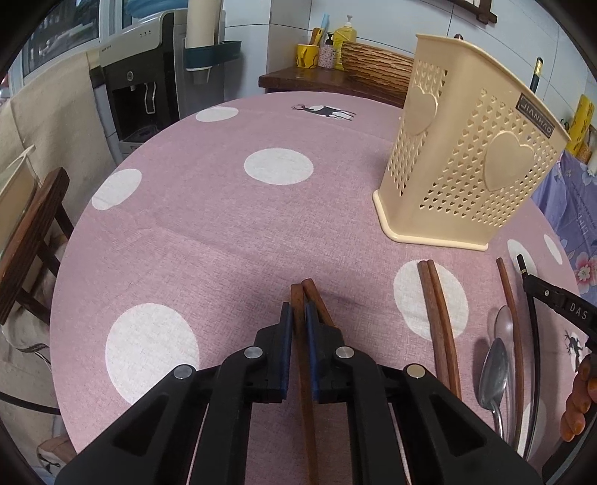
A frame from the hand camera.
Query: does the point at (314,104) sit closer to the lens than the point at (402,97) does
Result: Yes
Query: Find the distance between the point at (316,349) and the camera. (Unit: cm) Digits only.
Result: 7.8
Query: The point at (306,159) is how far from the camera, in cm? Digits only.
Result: 23.0
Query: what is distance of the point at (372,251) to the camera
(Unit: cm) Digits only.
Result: 16.4
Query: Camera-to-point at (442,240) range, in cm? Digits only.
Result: 17.2
